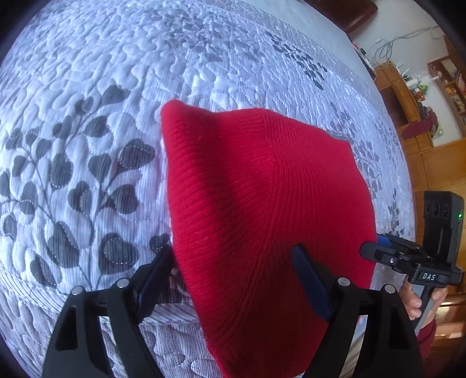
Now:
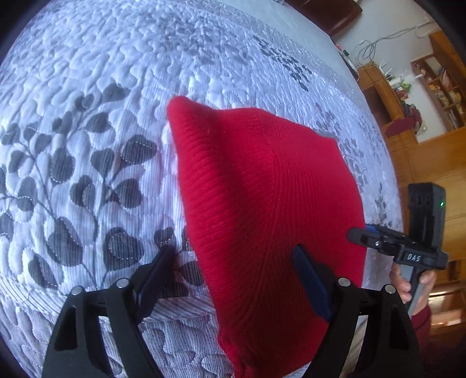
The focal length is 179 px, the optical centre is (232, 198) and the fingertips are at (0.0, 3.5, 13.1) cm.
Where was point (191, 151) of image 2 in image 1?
[178, 160]
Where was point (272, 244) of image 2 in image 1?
[263, 259]
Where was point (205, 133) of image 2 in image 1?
[196, 140]
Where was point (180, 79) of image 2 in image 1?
[183, 78]
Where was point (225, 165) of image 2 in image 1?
[215, 175]
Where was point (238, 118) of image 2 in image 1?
[238, 121]
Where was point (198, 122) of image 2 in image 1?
[190, 128]
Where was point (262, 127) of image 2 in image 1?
[266, 130]
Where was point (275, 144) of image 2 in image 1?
[278, 148]
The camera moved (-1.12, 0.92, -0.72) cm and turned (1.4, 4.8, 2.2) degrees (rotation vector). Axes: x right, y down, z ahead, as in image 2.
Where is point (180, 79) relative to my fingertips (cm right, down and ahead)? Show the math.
Match in image 1: (183, 78)
Lens distortion: noticeable, but triangulation still works here
Without the rotation = (183, 78) rotated by (-1.4, -4.8, -2.2) degrees = (163, 83)
Disparity in x = 163 − 180 = -17 px
Pixels from centre = 163 − 232 = -69 px
Depth = (focal length × move right − pixels from centre × move ahead) / disparity = (179 × (-1.12) − (-69) × (-0.72)) / (-17) = (-200.48 − 49.68) / (-17) = -250.16 / (-17) = 14.7 cm
Right of the camera ≈ -5.3 cm
Down from the camera ≈ -12.1 cm
From the fingertips = (right, down, depth) − fingertips = (-5.3, -12.1, 14.7) − (0.0, 3.5, 13.1) = (-5.3, -15.6, 1.6) cm
Would the fingertips close on that exact spot? no
